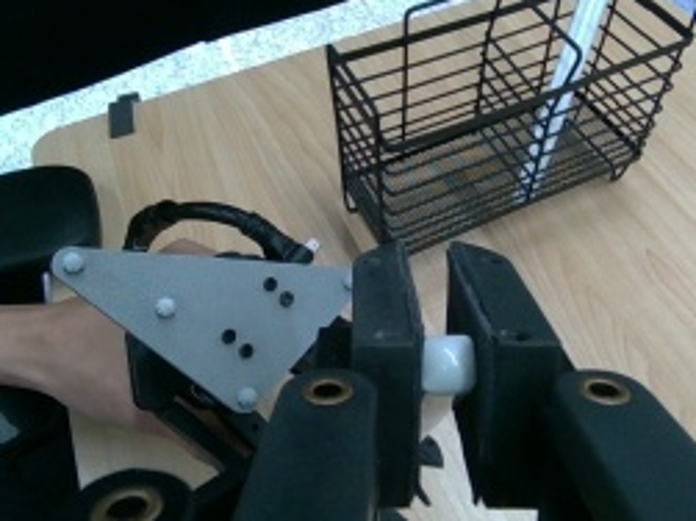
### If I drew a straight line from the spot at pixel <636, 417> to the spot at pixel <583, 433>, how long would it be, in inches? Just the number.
0.3

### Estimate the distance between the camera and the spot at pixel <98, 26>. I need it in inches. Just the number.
48.6

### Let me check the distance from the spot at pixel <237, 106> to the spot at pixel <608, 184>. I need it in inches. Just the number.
12.3

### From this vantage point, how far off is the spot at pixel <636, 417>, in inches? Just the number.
2.5

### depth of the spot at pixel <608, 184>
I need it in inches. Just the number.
17.4

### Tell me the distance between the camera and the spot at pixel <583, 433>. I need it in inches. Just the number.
2.5

